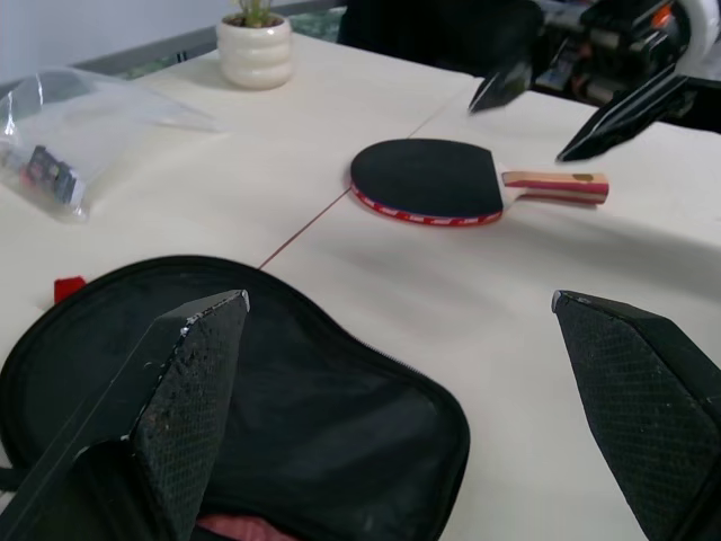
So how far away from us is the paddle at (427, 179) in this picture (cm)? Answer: 42.3cm
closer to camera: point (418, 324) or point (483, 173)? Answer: point (418, 324)
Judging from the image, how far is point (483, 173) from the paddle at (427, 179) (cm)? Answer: 6.0cm
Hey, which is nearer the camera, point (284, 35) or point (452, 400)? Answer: point (452, 400)
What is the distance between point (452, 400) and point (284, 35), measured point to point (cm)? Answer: 51.0cm
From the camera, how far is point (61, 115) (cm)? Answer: 41.9cm
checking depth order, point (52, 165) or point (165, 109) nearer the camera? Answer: point (52, 165)
